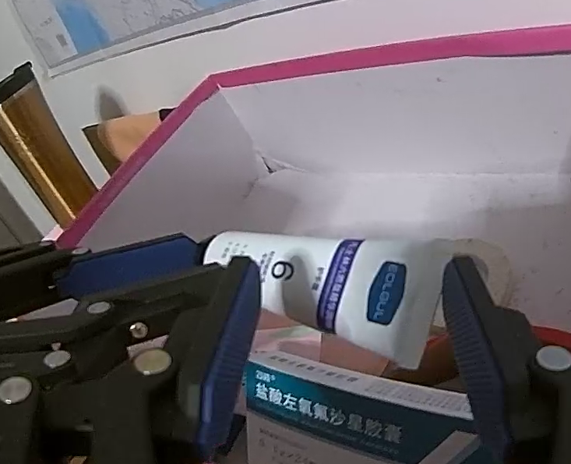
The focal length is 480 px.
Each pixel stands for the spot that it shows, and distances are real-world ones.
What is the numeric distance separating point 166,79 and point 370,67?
1.029 feet

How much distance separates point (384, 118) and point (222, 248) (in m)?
0.180

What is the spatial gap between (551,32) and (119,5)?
0.449m

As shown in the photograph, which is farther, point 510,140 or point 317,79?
point 317,79

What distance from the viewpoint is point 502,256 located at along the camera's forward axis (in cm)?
24.7

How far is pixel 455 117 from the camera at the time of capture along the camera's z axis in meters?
0.278

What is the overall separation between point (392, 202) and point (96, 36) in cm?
44.1

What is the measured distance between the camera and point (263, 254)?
6.30 inches

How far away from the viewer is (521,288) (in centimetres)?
23.4

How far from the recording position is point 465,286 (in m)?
0.101

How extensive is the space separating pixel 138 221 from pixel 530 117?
0.270 metres

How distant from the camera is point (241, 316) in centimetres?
10.3

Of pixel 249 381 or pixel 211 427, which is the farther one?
pixel 249 381

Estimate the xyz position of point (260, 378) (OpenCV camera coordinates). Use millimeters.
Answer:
(-12, 63, 198)

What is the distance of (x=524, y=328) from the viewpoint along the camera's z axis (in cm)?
8.5

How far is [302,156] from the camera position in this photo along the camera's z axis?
0.388 meters

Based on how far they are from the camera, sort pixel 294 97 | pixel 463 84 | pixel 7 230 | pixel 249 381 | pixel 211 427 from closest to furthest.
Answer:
pixel 211 427 < pixel 249 381 < pixel 463 84 < pixel 294 97 < pixel 7 230

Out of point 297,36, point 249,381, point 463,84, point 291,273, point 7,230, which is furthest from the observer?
point 7,230

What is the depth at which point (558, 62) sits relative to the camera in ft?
0.687

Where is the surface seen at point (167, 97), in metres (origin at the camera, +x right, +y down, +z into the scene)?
(-0.144, -0.155, 0.545)

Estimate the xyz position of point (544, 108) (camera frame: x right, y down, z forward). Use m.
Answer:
(0.146, -0.067, 0.237)

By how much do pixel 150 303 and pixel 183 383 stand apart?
0.066 meters

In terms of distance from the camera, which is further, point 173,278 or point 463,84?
point 463,84
